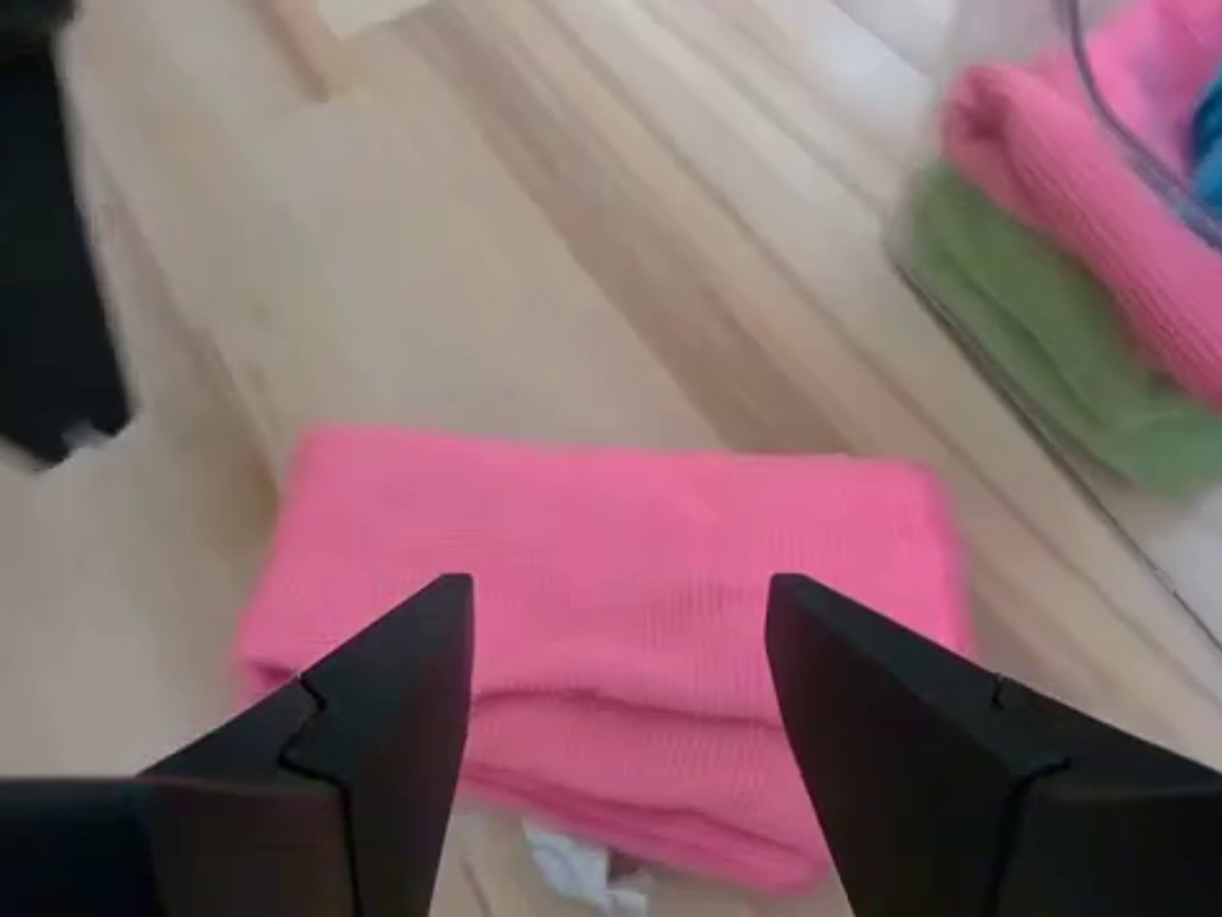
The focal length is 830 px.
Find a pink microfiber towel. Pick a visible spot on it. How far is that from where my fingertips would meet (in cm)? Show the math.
Where the fingertips would meet: pixel (635, 604), depth: about 10.9 cm
Pink microfiber towel: pixel (622, 546), depth: about 17.8 cm
Ahead = object depth - fingertip depth = 17.8 - 10.9 = 6.9 cm
Right of the fingertips: about 0.4 cm
Down from the fingertips: about -0.1 cm
Straight-line distance = sqrt(ahead^2 + right^2 + down^2) = sqrt(6.9^2 + 0.4^2 + (-0.1)^2) = 6.9 cm
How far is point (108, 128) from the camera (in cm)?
28.6
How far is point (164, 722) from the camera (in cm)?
19.8
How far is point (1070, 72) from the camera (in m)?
0.186
